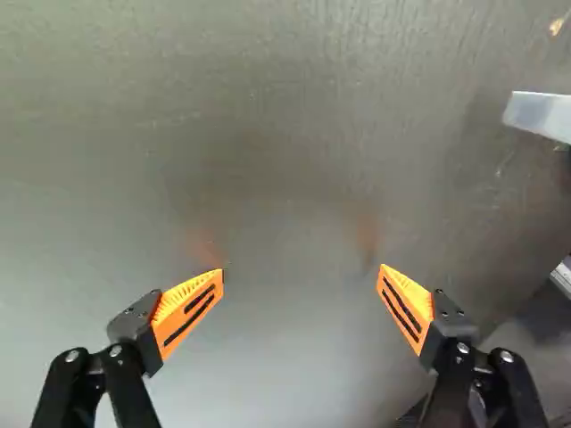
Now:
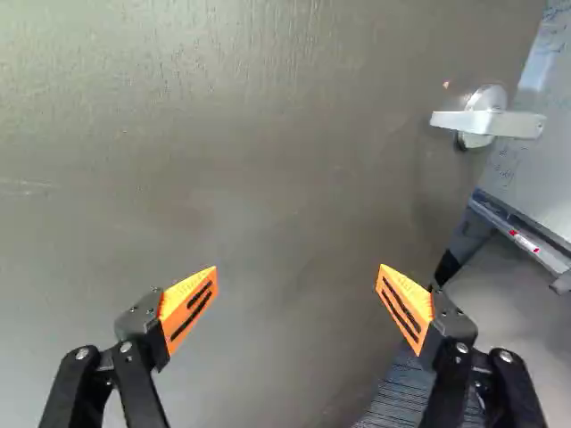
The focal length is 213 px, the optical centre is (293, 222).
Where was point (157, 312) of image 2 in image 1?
on the gripper
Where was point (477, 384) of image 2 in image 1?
on the gripper
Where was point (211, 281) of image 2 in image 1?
moved
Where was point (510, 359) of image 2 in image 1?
on the gripper
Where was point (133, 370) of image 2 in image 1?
on the gripper
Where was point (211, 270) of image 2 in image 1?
moved
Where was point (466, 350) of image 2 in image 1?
on the gripper
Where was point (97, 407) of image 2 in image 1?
on the gripper
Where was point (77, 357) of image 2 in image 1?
on the gripper
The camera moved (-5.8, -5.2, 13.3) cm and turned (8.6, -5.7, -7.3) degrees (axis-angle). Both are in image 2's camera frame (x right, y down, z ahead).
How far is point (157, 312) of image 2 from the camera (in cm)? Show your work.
In image 1: it moves with the camera, so can't triangulate
Depth by eye ≈ 11.7 cm
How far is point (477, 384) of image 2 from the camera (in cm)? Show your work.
In image 1: it moves with the camera, so can't triangulate
Depth by eye ≈ 10.3 cm
